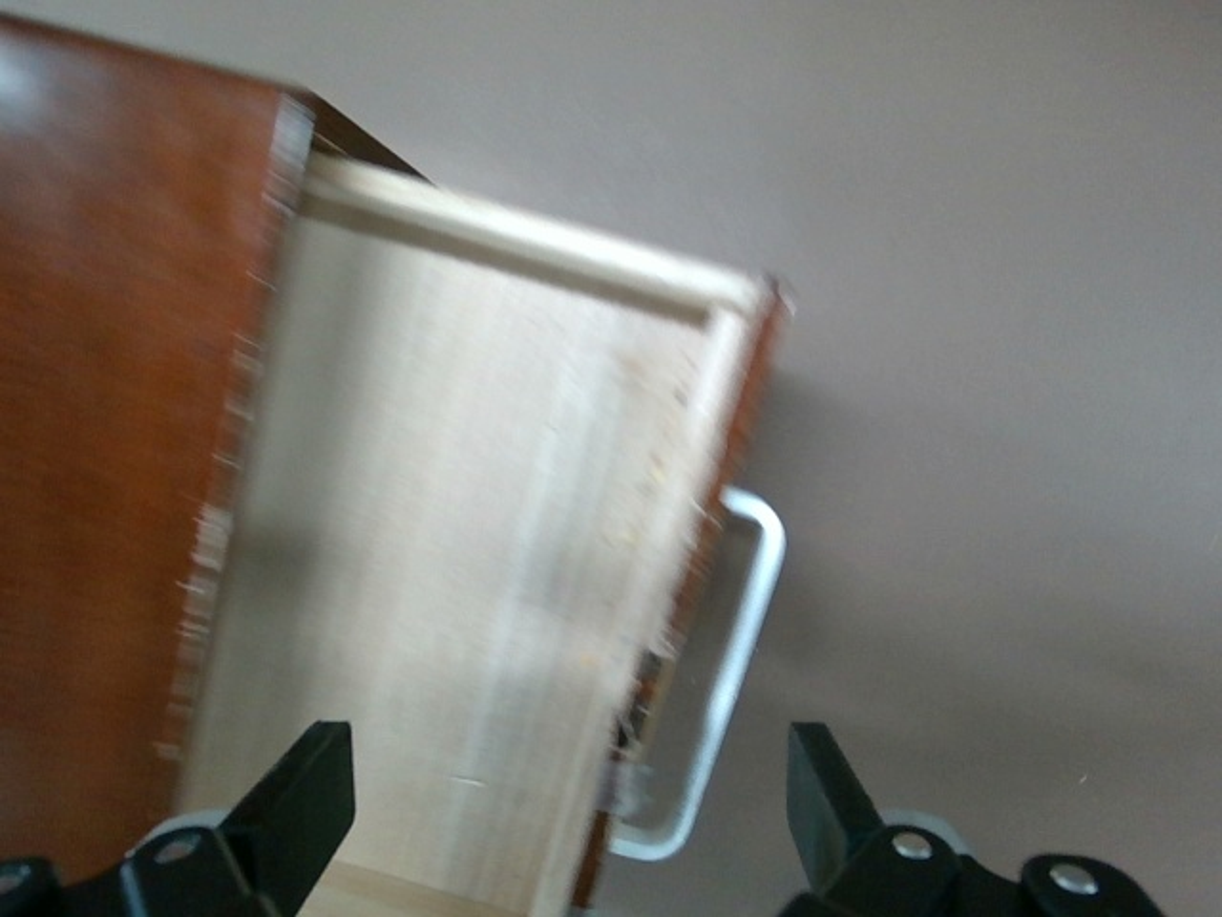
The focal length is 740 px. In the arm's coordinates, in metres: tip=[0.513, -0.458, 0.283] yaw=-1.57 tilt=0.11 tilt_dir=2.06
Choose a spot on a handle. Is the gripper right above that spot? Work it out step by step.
Handle: pixel (652, 845)
Going straight down, the gripper lands at: (631, 551)
Error right in the image ≈ 0.010 m
Error up in the image ≈ -0.123 m
Image right, in the arm's axes = (cos(yaw), sin(yaw)) = (cos(-1.57), sin(-1.57)) = (0.001, -1.000)
Image up, in the arm's axes = (-sin(yaw), cos(yaw)) = (1.000, 0.001)
Move = error right × image right + error up × image up = 0.010 × (0.001, -1.000) + (-0.123) × (1.000, 0.001) = (-0.123, -0.010) m
New position = tip + move = (0.513, -0.458) + (-0.123, -0.010) = (0.390, -0.468) m
Distance to move = √((-0.123)² + (-0.010)²) = 0.123 m
Lined up (within 0.02 m)? 0.123 ≥ 0.02, so no
